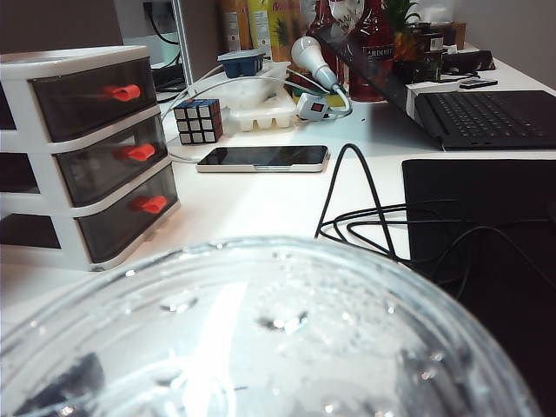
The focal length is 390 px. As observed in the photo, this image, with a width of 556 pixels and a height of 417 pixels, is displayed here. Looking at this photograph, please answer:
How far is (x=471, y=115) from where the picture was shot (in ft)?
1.95

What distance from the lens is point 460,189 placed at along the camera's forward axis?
1.284 feet

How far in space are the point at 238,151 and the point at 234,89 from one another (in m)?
0.16

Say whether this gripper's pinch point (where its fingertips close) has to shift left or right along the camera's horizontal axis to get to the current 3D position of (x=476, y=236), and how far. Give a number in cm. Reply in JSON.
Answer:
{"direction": "right", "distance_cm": 16.0}

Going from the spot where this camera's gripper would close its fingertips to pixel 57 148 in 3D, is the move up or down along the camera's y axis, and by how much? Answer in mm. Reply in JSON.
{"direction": "up", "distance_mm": 80}

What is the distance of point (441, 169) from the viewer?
0.44 m

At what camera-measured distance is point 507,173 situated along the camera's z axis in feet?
1.37

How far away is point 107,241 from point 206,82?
442 millimetres

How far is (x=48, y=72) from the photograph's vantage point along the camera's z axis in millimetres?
258

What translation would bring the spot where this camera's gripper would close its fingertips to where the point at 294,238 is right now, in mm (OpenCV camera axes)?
(18, -13, 247)

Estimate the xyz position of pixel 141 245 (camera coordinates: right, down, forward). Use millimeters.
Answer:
(-128, 32, 351)

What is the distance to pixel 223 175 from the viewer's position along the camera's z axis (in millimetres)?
495

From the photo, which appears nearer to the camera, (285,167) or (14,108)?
(14,108)

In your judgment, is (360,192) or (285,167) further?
(285,167)

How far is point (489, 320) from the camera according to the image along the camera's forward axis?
0.23 metres

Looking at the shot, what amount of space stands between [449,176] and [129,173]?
1.049 feet

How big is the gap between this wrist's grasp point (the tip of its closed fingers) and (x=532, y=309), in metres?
0.21

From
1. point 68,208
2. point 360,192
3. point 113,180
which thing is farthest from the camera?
point 360,192

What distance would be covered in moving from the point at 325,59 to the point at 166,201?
1.920ft

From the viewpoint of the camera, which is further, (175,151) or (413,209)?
(175,151)

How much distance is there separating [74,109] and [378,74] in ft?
1.45

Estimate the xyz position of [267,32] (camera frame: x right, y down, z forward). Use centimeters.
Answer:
(-3.8, -36.5, 81.6)

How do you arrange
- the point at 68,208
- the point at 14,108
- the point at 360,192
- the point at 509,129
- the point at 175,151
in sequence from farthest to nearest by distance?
1. the point at 175,151
2. the point at 509,129
3. the point at 360,192
4. the point at 68,208
5. the point at 14,108

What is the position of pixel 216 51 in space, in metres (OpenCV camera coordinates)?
(-0.151, -0.348, 0.872)

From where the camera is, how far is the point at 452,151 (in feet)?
1.64

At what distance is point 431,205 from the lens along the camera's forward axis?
366mm

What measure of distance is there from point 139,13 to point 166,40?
12.9 cm
